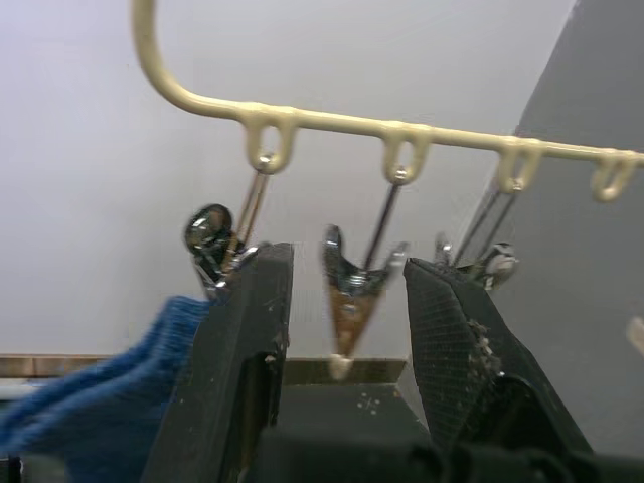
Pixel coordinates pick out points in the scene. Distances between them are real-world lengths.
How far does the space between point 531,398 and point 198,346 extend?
55 millimetres

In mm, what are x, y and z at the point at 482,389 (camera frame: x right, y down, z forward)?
(26, 24, 64)

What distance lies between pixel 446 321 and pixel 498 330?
0.010m

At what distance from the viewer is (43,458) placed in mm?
125

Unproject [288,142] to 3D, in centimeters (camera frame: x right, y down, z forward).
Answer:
(-1.6, -4.5, 18.1)

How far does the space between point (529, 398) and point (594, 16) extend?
93.5 cm

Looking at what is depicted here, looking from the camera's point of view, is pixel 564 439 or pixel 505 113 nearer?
pixel 564 439

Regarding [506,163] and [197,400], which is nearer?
[197,400]

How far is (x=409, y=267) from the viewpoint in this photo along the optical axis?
100mm

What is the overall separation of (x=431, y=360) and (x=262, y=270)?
4.0 centimetres

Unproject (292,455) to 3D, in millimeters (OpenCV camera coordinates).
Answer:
(-3, 23, 42)

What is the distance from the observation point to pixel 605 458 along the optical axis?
0.049 metres

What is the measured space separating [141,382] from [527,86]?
958mm

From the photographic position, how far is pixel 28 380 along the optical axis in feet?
2.868

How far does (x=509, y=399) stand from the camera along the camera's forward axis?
6.3 cm

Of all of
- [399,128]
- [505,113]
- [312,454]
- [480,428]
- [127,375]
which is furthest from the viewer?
[505,113]

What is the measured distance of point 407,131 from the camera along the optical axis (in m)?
0.170

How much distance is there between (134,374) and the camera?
0.390 feet

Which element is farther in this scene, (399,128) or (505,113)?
(505,113)

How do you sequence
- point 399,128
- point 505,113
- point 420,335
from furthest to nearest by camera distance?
1. point 505,113
2. point 399,128
3. point 420,335

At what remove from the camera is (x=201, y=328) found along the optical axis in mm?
71

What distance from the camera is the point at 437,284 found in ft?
0.280
